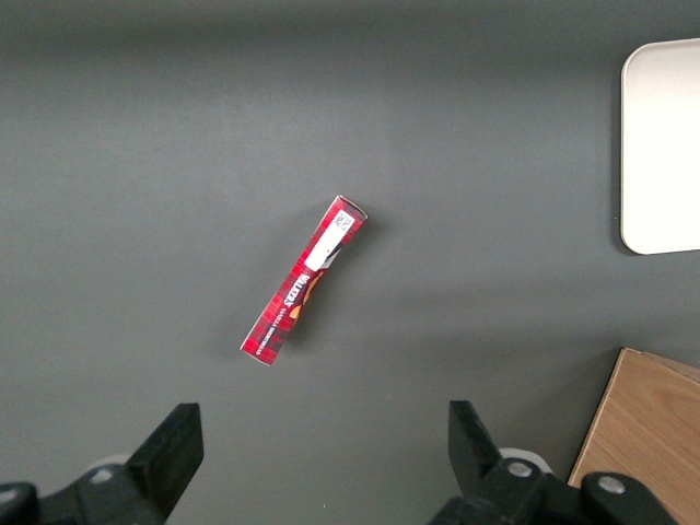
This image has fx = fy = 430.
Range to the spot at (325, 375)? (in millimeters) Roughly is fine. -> about 592 millimeters
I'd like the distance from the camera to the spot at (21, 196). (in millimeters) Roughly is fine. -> about 551 millimeters
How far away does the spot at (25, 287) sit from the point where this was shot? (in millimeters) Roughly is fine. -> about 569 millimeters
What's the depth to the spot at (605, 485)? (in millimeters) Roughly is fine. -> about 90 millimeters
